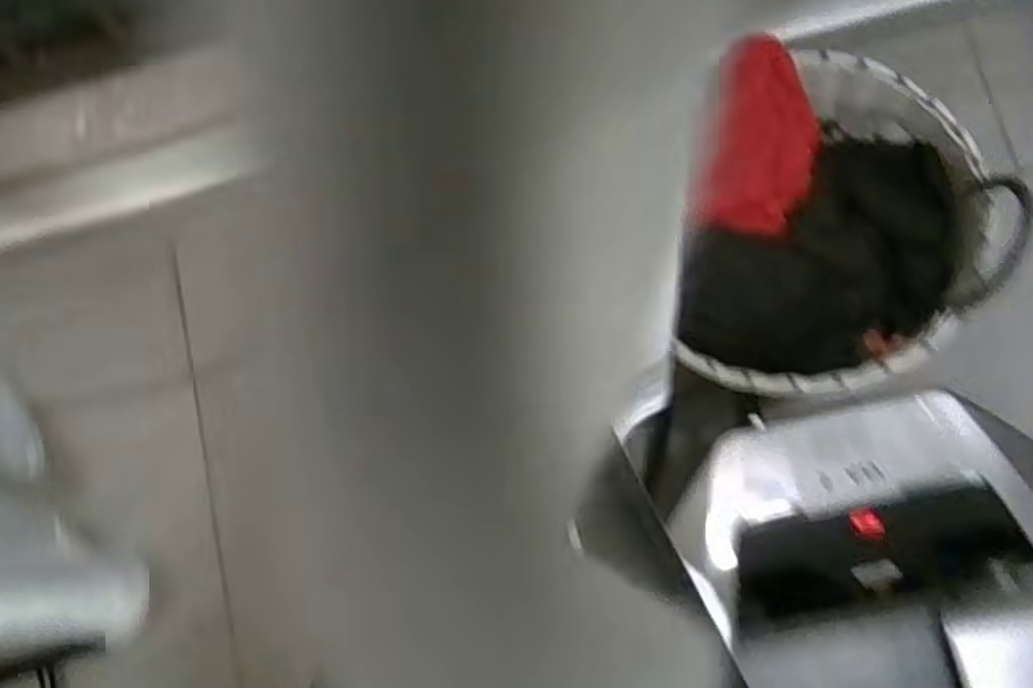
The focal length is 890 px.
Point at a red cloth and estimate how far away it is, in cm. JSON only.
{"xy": [756, 136], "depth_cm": 86.9}
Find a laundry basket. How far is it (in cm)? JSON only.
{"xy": [919, 96], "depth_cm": 87.0}
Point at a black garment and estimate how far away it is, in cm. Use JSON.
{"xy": [824, 259], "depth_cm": 88.5}
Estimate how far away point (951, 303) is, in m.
0.82
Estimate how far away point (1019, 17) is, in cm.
118.6
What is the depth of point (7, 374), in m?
1.36
